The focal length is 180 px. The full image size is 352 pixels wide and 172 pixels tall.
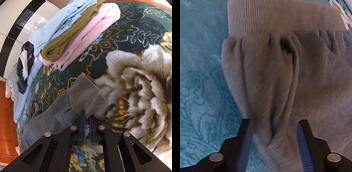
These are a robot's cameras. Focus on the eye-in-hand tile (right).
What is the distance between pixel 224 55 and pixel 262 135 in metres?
0.075

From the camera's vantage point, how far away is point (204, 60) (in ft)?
0.511

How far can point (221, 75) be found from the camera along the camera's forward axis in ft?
0.537

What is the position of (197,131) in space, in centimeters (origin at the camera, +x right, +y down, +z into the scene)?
(-5.7, 3.8, 13.9)

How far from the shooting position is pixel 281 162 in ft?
0.486

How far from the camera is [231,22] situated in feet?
0.514

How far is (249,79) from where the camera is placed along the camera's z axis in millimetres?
144

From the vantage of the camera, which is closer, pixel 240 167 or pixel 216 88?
pixel 240 167

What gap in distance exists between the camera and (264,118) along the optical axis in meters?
0.142

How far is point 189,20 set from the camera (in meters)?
0.152

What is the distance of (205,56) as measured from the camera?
157 millimetres

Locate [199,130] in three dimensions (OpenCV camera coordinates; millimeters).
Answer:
(-56, 38, 139)

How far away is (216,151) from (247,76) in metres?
0.071

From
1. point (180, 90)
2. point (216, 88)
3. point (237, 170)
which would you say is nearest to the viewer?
point (237, 170)

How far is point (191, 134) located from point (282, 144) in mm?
78

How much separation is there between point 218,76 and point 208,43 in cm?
3.3

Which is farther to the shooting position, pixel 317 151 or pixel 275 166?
pixel 275 166

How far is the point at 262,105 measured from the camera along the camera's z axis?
143mm

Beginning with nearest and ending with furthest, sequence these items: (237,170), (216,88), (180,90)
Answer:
(237,170), (180,90), (216,88)

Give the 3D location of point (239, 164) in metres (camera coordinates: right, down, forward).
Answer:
(-0.012, 0.036, 0.076)

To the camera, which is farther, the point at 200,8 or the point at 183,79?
the point at 200,8

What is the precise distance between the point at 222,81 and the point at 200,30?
0.055 metres

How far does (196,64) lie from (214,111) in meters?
0.045
